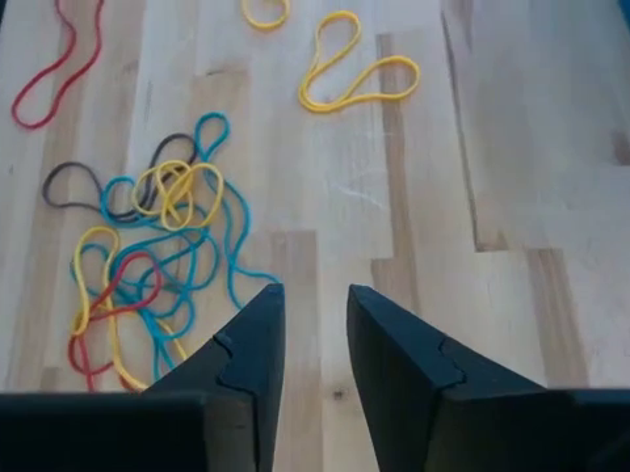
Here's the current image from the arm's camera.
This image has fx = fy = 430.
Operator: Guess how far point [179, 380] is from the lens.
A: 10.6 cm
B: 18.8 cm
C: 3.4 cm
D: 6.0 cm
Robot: D
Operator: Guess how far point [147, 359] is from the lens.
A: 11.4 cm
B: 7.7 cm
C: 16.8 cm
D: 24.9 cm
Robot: D
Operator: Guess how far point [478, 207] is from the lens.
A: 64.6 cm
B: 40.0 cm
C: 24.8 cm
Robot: C
